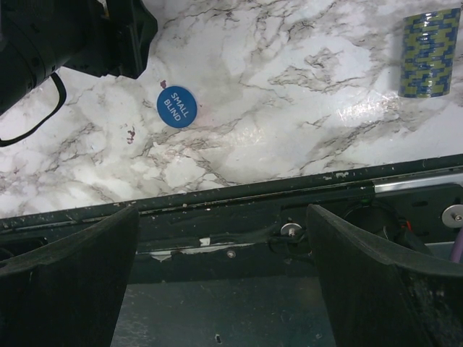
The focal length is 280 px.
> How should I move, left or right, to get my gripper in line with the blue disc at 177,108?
left
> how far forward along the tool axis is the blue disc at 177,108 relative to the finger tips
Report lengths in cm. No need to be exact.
19
